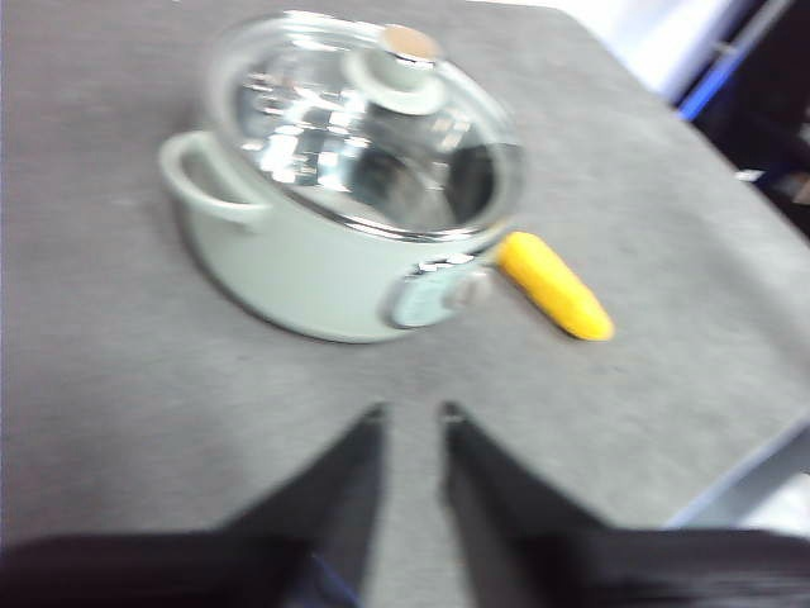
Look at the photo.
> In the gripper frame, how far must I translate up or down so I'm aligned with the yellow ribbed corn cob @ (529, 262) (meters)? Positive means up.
-0.082
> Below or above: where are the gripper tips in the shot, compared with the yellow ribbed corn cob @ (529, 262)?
Below.
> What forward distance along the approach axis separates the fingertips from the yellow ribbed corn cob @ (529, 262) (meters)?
0.412
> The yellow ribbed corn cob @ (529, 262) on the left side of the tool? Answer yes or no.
No.
